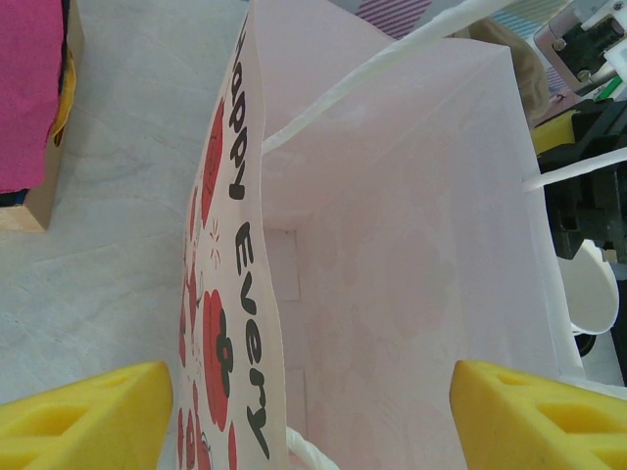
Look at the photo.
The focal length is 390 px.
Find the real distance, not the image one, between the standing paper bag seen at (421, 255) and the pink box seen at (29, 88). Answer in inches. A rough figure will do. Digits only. 12
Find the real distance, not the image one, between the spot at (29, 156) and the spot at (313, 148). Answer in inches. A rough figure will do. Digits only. 8
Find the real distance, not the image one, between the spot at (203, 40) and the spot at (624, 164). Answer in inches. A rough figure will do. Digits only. 16
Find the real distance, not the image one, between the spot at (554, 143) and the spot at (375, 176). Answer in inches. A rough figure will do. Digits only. 5
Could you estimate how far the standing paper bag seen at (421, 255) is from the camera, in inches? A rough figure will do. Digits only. 8
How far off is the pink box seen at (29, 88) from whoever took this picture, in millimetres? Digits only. 290
